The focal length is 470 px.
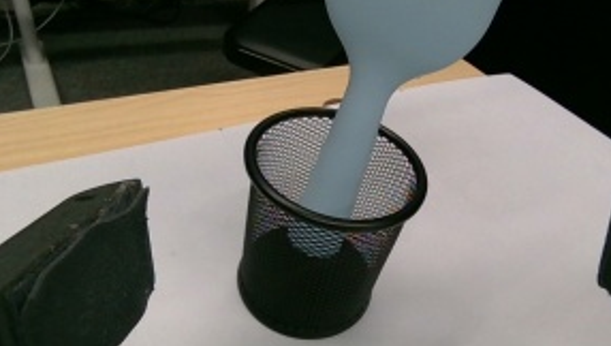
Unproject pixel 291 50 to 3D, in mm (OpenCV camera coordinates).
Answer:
(-27, -262, 1013)

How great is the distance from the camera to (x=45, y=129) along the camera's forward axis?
395 millimetres

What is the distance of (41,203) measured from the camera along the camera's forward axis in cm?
30.9

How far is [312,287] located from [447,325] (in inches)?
4.06

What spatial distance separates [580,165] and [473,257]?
0.677 feet

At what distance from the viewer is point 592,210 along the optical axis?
0.390 m

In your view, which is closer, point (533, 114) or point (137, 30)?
point (533, 114)

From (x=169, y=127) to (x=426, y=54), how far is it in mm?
290

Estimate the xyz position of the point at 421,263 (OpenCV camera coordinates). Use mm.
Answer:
(81, 63, 313)

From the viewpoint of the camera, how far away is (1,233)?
0.938 ft

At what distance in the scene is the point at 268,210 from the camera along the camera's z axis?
8.47 inches

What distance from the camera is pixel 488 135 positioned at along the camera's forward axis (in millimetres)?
456

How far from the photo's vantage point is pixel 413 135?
0.434 metres

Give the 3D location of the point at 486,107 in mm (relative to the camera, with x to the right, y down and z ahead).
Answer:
(200, -72, 500)

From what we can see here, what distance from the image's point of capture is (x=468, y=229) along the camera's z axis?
0.346 m

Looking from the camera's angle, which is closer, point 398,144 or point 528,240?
point 398,144

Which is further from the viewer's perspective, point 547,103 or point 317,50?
point 317,50

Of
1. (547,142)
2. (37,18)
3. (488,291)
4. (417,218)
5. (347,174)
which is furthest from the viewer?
(37,18)

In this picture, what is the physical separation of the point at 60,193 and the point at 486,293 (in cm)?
29.1

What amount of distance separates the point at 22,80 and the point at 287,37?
3.089 feet

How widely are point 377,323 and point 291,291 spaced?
0.221 feet

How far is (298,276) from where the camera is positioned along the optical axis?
9.01 inches

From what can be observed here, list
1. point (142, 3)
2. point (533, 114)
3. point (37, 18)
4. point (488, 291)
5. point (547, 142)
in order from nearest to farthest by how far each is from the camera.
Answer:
point (488, 291) → point (547, 142) → point (533, 114) → point (37, 18) → point (142, 3)
